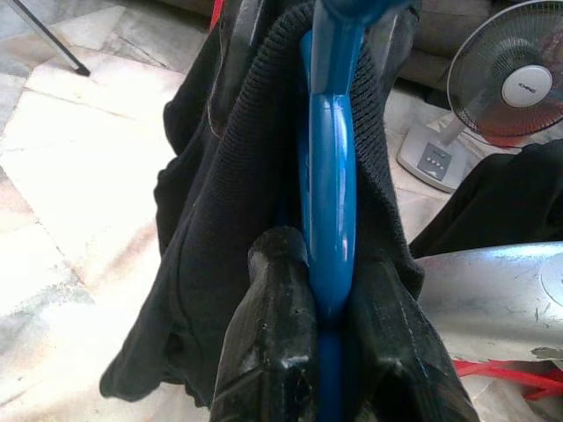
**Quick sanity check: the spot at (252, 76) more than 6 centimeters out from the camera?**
yes

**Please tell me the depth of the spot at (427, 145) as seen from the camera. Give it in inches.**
approximately 49.4 inches

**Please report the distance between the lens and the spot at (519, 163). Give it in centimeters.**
approximately 57.7 centimeters

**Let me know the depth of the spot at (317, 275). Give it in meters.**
approximately 0.068 meters

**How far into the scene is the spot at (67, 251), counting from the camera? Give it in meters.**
approximately 0.794 meters

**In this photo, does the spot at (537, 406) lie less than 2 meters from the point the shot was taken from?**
yes

